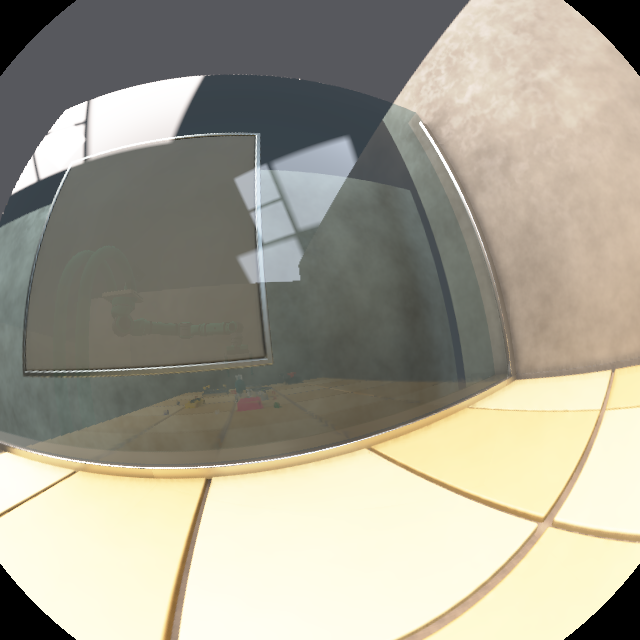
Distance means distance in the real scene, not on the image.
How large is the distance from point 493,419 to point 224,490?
42.7 cm

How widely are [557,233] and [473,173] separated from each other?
338 millimetres

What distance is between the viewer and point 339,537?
14.3cm

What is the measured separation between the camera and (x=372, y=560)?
0.356 feet

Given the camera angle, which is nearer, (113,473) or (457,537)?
(457,537)

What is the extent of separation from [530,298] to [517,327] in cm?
9.0

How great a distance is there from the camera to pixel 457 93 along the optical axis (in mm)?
483

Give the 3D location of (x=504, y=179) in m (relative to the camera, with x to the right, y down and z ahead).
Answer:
(0.524, -0.399, 0.464)

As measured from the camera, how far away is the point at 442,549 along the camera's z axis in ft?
0.328

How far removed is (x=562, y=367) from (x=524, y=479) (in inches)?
18.38

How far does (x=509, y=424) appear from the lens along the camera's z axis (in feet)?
0.890

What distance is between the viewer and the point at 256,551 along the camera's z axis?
127 millimetres

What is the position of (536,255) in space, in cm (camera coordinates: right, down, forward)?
(55.5, -16.5, 43.0)

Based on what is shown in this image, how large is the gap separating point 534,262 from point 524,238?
7.0cm

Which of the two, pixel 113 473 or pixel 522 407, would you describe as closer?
pixel 113 473

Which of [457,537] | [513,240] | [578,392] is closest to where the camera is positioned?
[457,537]

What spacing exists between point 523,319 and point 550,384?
0.660ft

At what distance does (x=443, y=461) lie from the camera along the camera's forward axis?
0.240 m

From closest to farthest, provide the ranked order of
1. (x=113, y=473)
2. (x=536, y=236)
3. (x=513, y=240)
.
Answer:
(x=113, y=473) → (x=536, y=236) → (x=513, y=240)

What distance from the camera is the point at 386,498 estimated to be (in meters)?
0.193

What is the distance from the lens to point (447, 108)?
1.814 ft

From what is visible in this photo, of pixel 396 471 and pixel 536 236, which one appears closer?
pixel 396 471

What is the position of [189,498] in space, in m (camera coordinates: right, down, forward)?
(-0.157, 0.215, 0.206)
